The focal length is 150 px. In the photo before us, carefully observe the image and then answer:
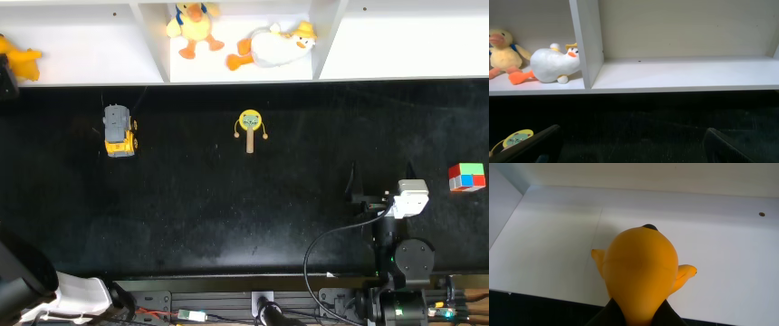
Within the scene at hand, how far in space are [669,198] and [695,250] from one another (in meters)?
0.101

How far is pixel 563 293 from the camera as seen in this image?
187mm

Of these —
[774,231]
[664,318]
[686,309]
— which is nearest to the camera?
[664,318]

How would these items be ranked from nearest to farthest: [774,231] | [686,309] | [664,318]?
[664,318], [686,309], [774,231]

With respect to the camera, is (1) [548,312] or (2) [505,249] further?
(2) [505,249]

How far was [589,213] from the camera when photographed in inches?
9.67

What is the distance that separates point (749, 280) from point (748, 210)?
11.7 centimetres

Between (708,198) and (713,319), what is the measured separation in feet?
0.606

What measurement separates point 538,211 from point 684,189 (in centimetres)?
25.6

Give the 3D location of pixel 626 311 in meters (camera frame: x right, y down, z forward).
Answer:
(-0.002, 0.030, 0.065)

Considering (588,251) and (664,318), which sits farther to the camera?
(588,251)

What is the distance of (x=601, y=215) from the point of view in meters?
0.242

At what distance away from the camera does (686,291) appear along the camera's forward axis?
7.05 inches

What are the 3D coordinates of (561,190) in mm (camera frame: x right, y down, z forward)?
(-131, -102, 275)

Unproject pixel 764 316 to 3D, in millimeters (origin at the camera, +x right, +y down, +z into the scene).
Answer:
(148, 79, 162)

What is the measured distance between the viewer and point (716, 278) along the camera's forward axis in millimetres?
184

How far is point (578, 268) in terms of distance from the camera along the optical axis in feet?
0.660

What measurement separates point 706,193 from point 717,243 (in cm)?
9.7

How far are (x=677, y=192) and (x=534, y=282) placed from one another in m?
0.261

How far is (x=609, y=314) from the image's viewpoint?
6.4 centimetres

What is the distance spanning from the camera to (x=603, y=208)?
24.8cm

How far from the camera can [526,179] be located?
277 millimetres

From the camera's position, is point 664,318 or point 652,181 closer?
point 664,318
